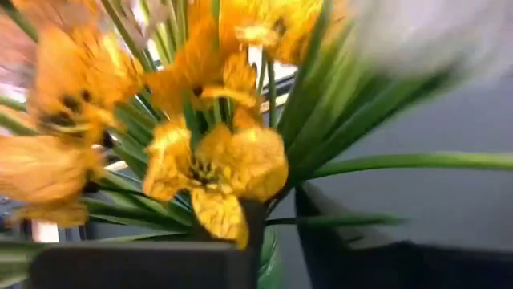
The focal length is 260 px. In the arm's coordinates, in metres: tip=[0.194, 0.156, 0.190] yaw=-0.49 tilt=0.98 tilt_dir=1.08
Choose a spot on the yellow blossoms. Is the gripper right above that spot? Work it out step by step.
Yellow blossoms: at (216, 164)
Where the gripper would land: (282, 192)
Gap right in the picture ~ -0.024 m
Gap up in the picture ~ -0.004 m
Picture right, in the arm's axes = (cos(yaw), sin(yaw)) = (cos(-0.49), sin(-0.49)) = (0.882, -0.471)
Picture up, in the arm's axes = (-sin(yaw), cos(yaw)) = (0.471, 0.882)
Move = gap right * picture right + gap up * picture up = -0.024 * (0.882, -0.471) + (-0.004) * (0.471, 0.882) = (-0.023, 0.008) m
Goal = tip + move = (0.194, 0.156) + (-0.023, 0.008) = (0.171, 0.164) m
Length of the move = sqrt((-0.023)**2 + 0.008**2) = 0.024 m
Lined up (within 0.02 m)? 0.024 >= 0.02, so no
